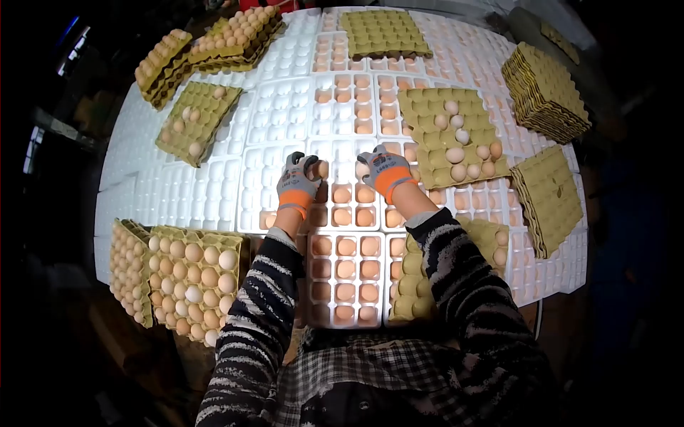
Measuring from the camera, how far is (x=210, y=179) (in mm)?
541

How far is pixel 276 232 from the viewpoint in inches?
14.89

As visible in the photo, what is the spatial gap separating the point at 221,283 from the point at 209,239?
0.101m

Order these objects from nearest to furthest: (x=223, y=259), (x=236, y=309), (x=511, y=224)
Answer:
(x=236, y=309), (x=223, y=259), (x=511, y=224)

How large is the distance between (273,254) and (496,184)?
0.621 meters

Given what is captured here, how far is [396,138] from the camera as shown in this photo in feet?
1.802

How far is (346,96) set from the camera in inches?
23.20

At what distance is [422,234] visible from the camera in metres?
0.370

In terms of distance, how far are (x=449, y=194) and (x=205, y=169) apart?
2.287ft

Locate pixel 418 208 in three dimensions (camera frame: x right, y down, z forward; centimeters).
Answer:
(12.0, -0.5, 38.1)

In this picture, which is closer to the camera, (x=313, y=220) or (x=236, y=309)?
(x=236, y=309)

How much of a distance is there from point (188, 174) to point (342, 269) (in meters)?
0.556

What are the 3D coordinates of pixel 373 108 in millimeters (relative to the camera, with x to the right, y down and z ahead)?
(63, -289, 567)

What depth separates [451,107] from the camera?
514 millimetres

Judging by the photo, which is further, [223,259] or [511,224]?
[511,224]

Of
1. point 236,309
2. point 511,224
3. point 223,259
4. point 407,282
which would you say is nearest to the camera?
point 236,309

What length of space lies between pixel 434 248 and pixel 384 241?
0.175 meters

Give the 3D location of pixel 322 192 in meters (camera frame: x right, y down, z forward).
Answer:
(-0.072, -0.046, 0.547)

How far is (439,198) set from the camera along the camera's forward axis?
1.838 feet

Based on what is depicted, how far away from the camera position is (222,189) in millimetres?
539

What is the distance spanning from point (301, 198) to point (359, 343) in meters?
0.319

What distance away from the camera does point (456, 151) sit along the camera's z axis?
493 mm

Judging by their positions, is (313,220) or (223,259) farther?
(313,220)
